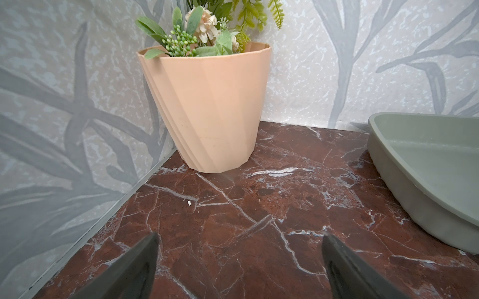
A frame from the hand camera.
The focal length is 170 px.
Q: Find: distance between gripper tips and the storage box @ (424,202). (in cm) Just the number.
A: 23.8
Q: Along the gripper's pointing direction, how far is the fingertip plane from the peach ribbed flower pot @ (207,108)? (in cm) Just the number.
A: 15.4
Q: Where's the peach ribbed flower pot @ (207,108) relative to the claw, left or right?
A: left
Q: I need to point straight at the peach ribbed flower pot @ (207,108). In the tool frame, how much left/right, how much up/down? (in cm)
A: left by 4.0 / up by 3.3
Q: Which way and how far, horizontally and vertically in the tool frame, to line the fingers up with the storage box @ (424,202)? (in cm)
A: right by 21.7 / down by 5.2
